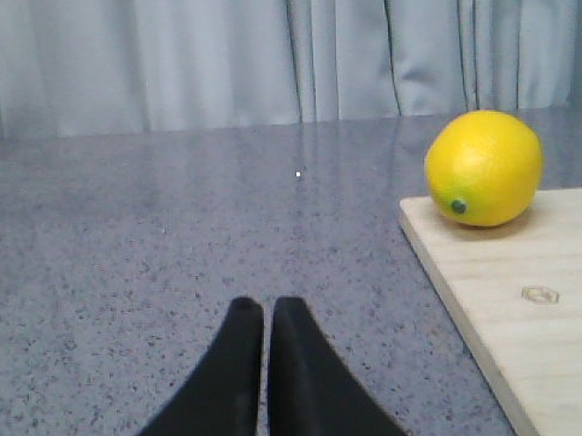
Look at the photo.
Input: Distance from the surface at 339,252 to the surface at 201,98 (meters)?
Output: ~0.394 m
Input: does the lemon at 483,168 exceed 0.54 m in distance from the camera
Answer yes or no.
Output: No
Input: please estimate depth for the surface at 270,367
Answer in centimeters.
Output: ~10.6 cm
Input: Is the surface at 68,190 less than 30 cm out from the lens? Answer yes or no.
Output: No
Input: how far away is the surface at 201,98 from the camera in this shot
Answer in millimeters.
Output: ~721 mm
